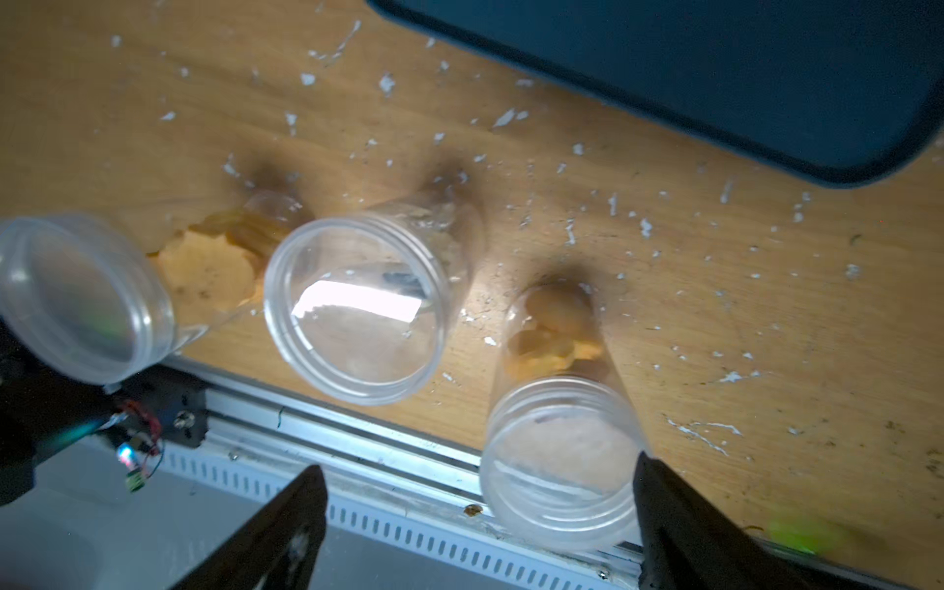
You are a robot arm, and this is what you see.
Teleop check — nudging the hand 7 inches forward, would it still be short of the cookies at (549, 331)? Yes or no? No
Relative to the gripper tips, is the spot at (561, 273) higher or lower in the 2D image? Higher
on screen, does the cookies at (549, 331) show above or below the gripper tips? Above
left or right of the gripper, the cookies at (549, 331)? Right
